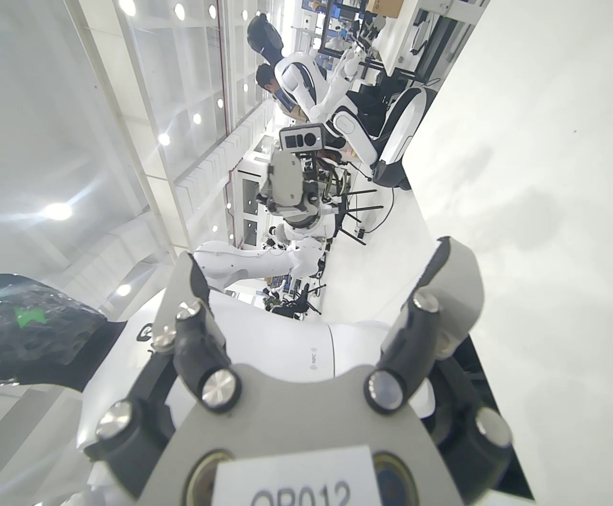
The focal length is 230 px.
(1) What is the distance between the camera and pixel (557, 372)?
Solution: 0.17 meters
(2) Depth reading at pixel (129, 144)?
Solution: 3.37 meters
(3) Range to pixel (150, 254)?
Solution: 4.41 meters
